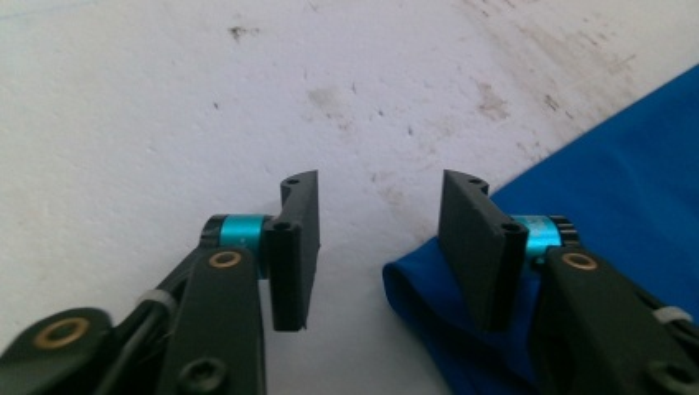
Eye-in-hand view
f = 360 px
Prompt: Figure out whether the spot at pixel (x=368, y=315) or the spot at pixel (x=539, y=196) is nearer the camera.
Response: The spot at pixel (x=368, y=315)

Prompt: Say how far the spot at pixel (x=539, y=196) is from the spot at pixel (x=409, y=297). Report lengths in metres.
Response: 0.065 m

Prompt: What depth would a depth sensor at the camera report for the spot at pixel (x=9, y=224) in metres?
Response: 0.104 m

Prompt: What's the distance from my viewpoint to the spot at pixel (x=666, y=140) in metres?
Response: 0.161 m

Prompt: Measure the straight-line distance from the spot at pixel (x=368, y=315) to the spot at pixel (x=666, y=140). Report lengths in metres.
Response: 0.160 m

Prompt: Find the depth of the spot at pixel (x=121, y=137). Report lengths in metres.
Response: 0.123 m

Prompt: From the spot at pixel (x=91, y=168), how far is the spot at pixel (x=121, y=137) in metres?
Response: 0.014 m

